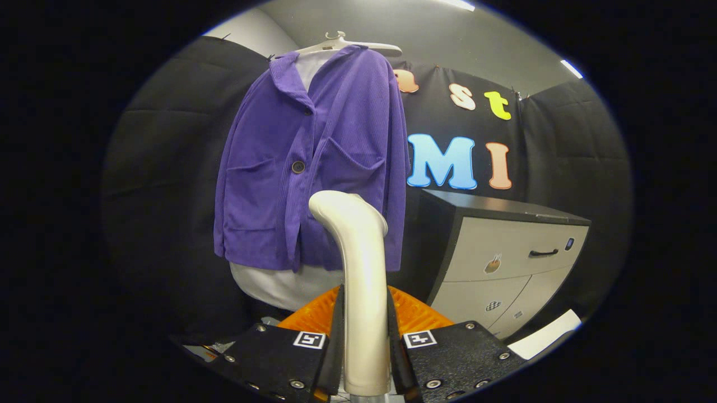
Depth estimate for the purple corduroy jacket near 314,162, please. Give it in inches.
10.3 in
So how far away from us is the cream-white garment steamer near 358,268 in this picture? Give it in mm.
122 mm
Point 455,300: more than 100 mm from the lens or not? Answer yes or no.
Yes
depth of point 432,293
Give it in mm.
299 mm
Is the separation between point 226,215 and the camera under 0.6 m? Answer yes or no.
Yes
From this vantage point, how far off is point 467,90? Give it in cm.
76.6 cm
